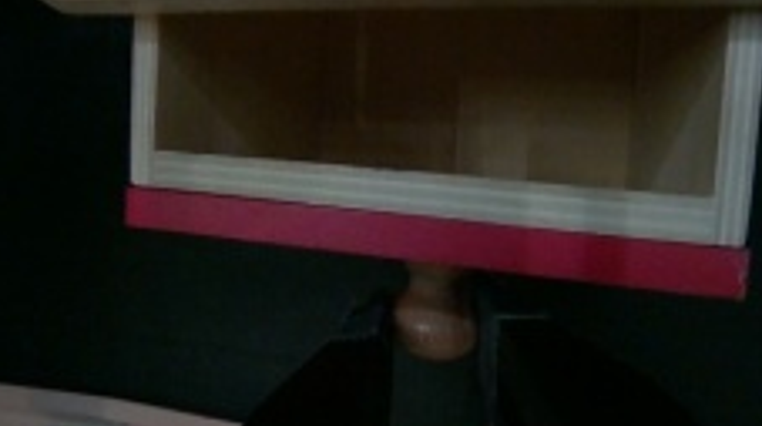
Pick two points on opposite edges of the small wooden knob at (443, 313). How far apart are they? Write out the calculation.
True size ≈ 1.9 cm
Opposite edges: (394, 313), (471, 313)
Size in the image = 471 − 394 = 77 px
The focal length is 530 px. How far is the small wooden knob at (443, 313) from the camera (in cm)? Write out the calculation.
Depth = focal length × true size / size in the image = 530 × 1.9 / 77 = 13.1 cm
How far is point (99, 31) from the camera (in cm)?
20.6
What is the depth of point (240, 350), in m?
0.20
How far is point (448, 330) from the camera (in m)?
0.13
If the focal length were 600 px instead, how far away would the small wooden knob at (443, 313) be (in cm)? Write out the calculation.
Depth = focal length × true size / size in the image = 600 × 1.9 / 77 = 14.8 cm
